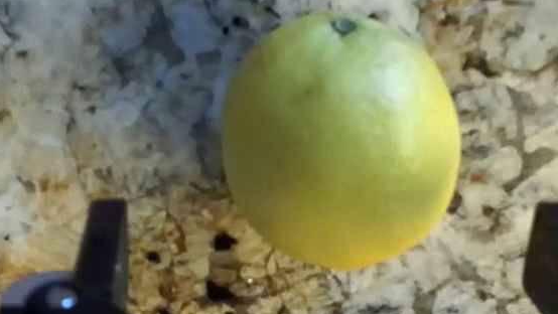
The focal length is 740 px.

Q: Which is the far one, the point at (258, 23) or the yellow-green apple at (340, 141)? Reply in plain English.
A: It would be the point at (258, 23).
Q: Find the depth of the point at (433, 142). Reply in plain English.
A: I'd estimate 16.9 cm.
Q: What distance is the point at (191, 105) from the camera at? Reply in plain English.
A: Close to 21.5 cm.
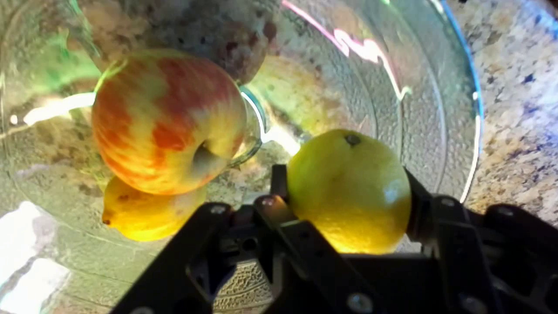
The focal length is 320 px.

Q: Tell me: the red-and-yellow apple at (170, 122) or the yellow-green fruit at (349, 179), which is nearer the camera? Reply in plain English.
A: Looks like the yellow-green fruit.
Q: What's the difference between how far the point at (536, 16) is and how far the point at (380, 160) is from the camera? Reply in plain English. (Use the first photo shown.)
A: 4.9 cm.
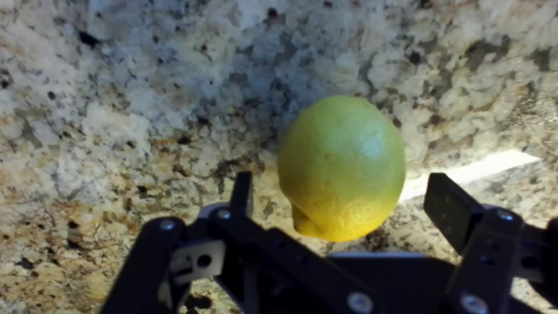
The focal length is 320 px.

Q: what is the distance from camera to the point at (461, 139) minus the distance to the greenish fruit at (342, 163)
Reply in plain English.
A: The point at (461, 139) is 5.2 cm farther back.
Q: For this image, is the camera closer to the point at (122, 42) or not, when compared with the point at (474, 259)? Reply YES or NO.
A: NO
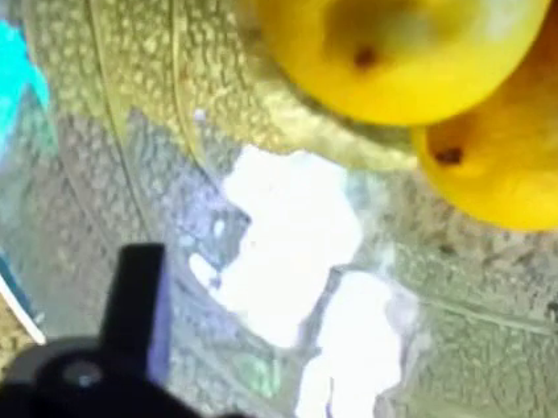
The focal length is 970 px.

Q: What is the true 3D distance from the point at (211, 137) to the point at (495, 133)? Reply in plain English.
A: That's roughly 7.1 cm.
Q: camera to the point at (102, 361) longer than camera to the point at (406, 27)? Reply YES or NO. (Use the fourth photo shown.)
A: NO
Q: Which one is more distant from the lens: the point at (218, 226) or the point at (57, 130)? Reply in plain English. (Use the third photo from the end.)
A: I'd go with the point at (57, 130).
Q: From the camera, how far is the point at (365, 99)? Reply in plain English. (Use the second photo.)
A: I'd say 23.1 cm.
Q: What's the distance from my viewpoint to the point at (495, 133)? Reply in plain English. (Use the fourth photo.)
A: Maybe 21.1 cm.
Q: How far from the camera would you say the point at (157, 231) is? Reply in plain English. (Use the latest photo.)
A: 22.2 cm or so.
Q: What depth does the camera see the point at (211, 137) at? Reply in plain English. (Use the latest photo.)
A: 24.1 cm from the camera.
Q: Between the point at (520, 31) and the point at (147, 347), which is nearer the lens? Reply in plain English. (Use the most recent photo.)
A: The point at (147, 347), I think.
